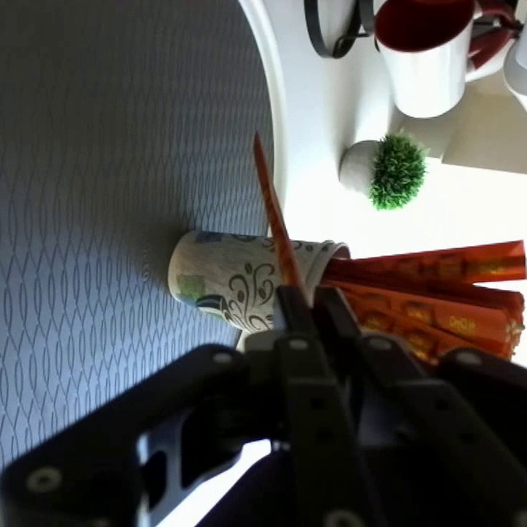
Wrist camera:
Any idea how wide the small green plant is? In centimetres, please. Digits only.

7.6

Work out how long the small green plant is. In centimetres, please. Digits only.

10.8

